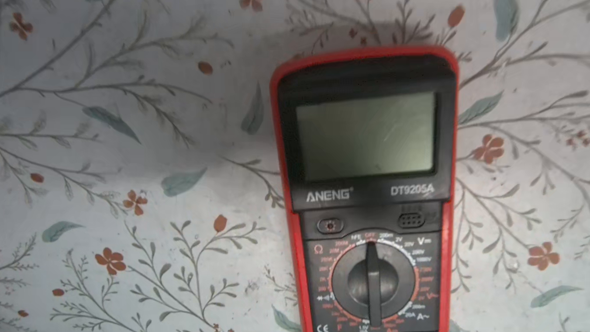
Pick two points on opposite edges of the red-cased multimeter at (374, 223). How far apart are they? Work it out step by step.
Real size ≈ 8.4 cm
Edge pixels: (288, 223), (452, 223)
Size in pixels = 452 - 288 = 164 px
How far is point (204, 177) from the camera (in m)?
0.177
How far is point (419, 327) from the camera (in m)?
0.167
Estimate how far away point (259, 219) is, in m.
0.184
